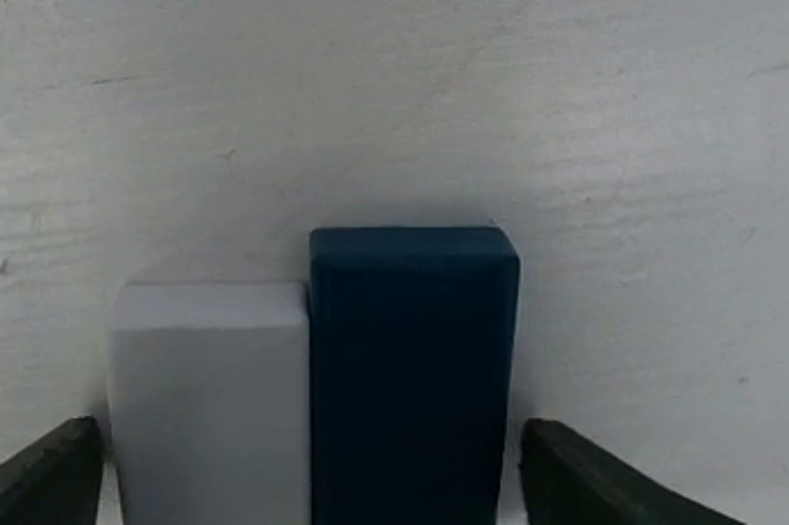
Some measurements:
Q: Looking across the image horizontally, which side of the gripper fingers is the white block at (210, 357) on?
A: left
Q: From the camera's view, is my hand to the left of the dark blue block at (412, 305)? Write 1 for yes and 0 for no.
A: 1
